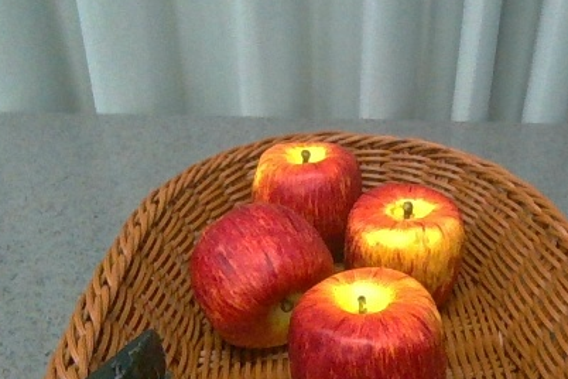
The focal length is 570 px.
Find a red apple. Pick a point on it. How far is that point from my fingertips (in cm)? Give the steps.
Where the fingertips would meet: pixel (389, 336), depth ≈ 10.2 cm
Red apple: pixel (404, 226), depth ≈ 28.8 cm
Ahead = object depth - fingertip depth = 28.8 - 10.2 = 18.6 cm
Right of the fingertips ≈ 2.4 cm
Down from the fingertips ≈ -1.7 cm
Straight-line distance = √(ahead² + right² + down²) = √(18.6² + 2.4² + (-1.7)²) = 18.8 cm
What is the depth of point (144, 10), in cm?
59.5
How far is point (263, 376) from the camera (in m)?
0.285
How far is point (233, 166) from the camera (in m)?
0.376
